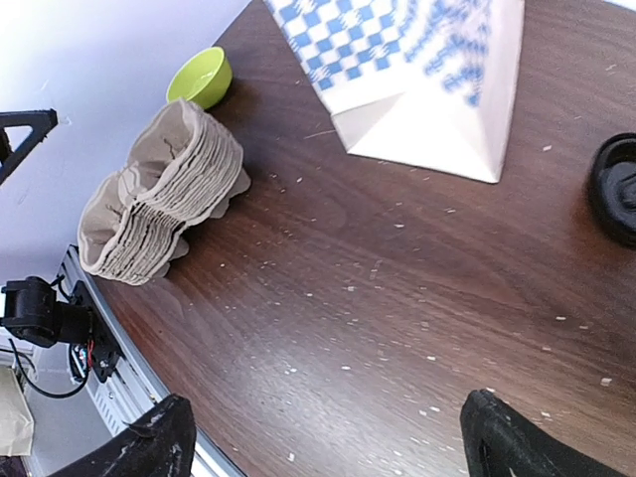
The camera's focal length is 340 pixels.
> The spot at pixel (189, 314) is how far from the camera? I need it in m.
Maybe 0.362 m.
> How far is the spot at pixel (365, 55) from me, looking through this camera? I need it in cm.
About 22.2 cm.
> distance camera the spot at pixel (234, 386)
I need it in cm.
Approximately 30.9 cm.
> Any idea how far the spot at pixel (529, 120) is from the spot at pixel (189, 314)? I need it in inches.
That's roughly 16.4 in.
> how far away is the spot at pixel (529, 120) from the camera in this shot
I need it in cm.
26.9 cm from the camera.
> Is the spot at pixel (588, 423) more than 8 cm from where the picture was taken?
yes
